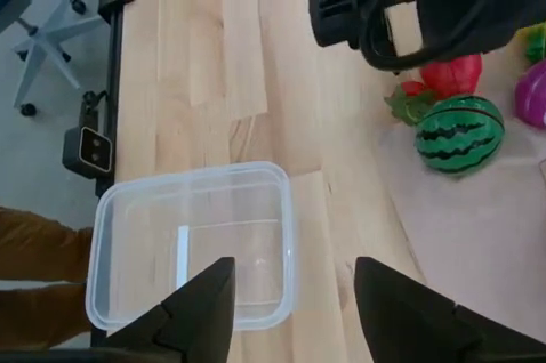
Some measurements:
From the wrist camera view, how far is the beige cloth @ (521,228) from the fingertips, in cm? 25.6
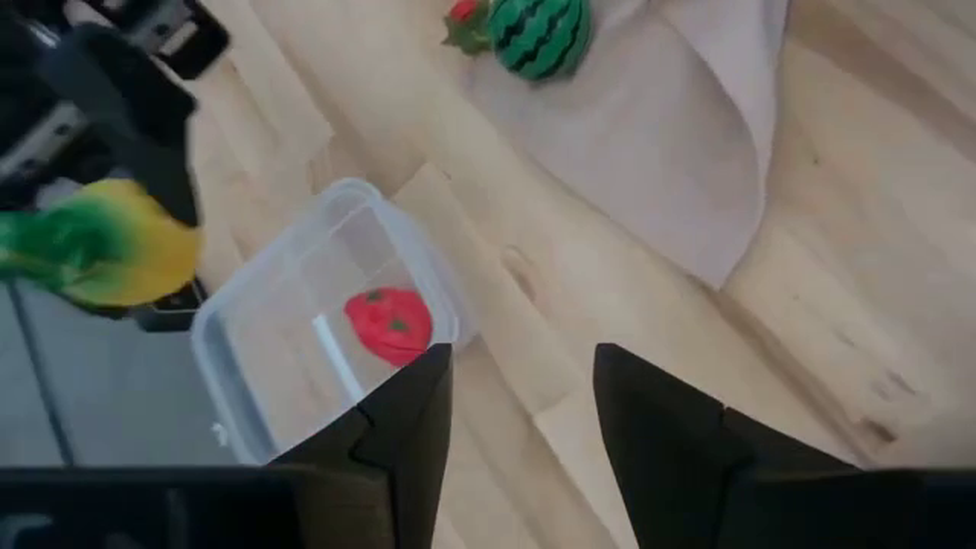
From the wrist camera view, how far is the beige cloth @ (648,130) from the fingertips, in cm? 23.4
